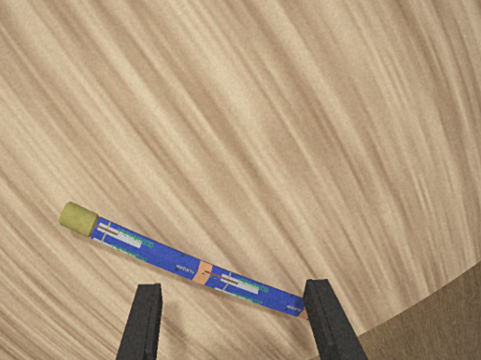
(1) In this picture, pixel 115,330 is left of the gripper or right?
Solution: left
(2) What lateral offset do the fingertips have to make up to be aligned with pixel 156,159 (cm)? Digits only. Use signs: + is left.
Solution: 2.7
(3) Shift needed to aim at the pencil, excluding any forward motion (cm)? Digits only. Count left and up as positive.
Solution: (2.0, 0.2)
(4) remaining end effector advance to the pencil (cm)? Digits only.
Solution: 1.5
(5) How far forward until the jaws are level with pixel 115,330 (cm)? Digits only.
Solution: 2.2
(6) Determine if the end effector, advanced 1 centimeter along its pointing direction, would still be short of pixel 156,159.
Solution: yes
